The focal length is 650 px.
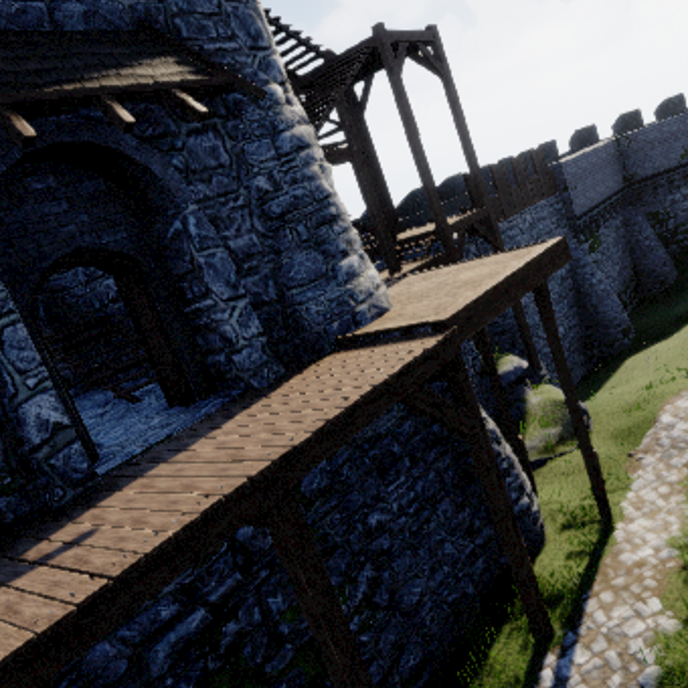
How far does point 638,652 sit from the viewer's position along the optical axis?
31.5 feet

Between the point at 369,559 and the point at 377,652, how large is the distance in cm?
143

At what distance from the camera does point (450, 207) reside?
2843 centimetres

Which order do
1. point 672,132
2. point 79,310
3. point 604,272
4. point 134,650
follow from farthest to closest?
point 672,132 > point 604,272 > point 79,310 > point 134,650

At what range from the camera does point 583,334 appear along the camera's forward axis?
2850cm

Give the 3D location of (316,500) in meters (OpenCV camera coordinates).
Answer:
(-0.39, 2.54, 10.61)

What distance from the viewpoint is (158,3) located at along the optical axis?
33.5 feet

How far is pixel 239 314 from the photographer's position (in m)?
10.3

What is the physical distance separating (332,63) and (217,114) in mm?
9800

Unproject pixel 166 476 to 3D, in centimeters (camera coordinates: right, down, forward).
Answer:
(-202, 154, 778)

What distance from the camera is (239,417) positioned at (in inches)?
361

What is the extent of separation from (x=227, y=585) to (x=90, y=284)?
9.07 meters

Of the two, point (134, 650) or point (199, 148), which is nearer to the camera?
point (134, 650)

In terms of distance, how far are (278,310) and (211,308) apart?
120 centimetres

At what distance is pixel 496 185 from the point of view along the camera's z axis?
24432 millimetres

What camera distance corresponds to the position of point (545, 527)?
45.9 ft

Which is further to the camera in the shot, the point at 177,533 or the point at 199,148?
the point at 199,148

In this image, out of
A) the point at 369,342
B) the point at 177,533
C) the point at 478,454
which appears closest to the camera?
the point at 177,533

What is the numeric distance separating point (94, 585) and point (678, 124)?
37.7 m

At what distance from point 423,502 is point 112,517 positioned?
631 cm

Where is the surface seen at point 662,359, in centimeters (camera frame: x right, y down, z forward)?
(1257, 58, 2436)

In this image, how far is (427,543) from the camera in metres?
11.7

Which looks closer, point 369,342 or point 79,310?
point 369,342
